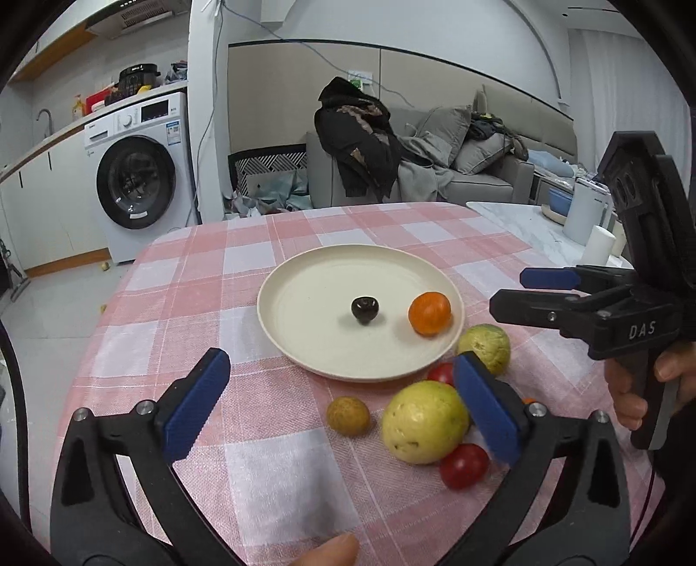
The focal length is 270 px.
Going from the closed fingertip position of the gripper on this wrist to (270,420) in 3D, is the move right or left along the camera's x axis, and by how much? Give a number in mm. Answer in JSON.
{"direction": "left", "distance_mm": 49}

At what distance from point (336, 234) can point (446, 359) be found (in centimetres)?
26.7

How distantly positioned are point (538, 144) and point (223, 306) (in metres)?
3.011

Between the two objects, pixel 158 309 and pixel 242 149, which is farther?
pixel 242 149

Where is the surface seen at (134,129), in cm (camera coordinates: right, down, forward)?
(-95.7, -66.5, 82.7)

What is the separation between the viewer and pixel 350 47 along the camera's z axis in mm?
1342

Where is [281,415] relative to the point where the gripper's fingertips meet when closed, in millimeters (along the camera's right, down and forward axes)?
(-42, 68, 39)

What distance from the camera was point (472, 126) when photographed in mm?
1327

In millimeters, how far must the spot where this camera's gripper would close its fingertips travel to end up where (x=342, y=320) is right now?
121

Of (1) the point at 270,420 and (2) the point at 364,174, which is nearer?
(1) the point at 270,420

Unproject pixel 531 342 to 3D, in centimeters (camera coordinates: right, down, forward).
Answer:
(20.1, 7.3, 22.2)

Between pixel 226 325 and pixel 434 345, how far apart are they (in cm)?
19.7

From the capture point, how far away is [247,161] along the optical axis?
157.7 centimetres

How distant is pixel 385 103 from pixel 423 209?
1.524m

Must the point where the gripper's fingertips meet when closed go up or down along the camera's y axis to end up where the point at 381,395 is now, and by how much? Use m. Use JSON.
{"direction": "down", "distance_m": 0.059}

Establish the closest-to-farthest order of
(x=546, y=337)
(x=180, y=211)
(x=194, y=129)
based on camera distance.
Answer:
(x=546, y=337)
(x=194, y=129)
(x=180, y=211)

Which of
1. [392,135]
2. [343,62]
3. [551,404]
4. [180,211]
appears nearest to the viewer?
[551,404]

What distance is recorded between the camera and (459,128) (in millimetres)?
1303

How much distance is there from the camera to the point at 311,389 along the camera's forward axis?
0.190m

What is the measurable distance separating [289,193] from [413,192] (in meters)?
0.842

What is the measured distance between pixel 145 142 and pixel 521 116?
289.3 centimetres

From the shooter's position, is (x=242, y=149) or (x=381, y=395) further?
(x=242, y=149)

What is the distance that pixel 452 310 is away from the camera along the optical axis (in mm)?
240

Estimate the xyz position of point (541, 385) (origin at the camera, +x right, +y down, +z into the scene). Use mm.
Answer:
(183, 102, 176)

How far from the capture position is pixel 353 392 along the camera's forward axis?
189 millimetres

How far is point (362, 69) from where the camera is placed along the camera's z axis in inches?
57.14

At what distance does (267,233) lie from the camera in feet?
1.387
